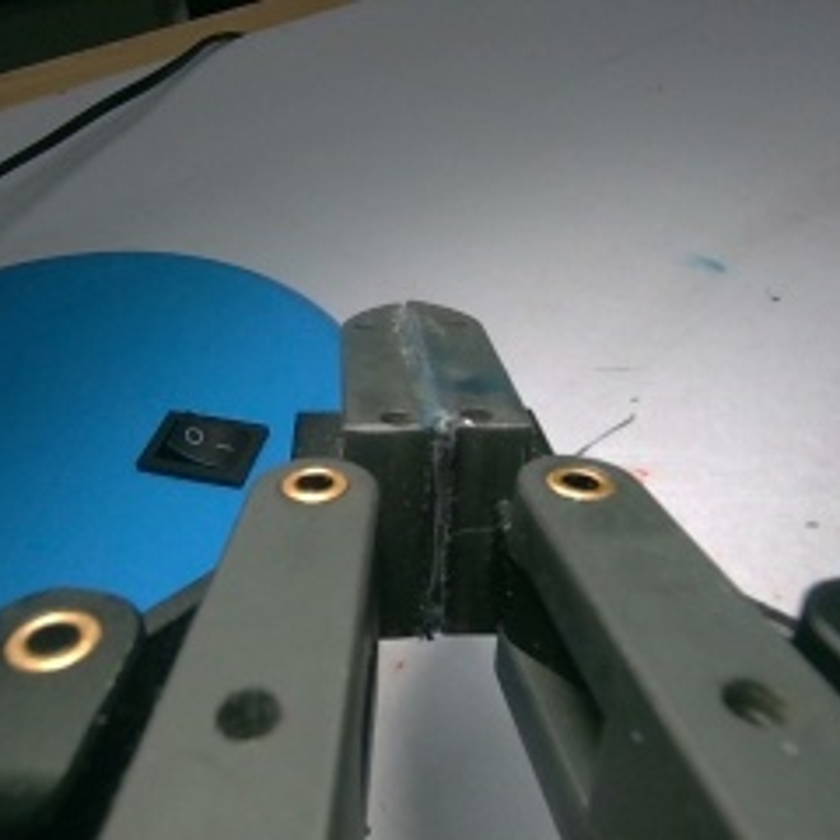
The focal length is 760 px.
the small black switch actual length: 2.0 cm
